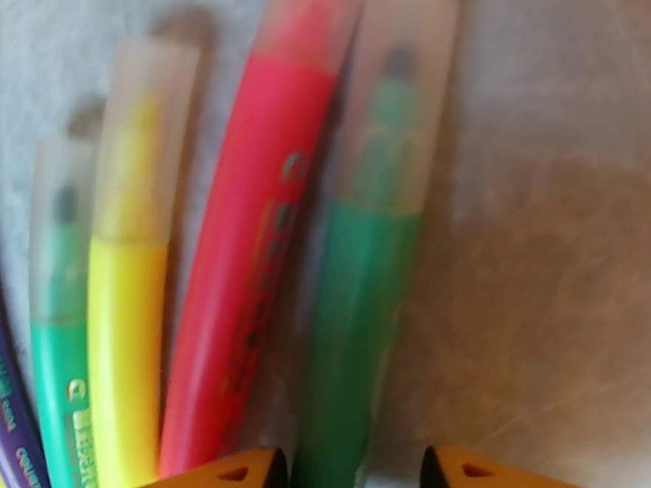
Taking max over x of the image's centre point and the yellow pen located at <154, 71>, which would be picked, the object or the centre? the centre
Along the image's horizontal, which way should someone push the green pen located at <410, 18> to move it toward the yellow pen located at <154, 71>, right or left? left
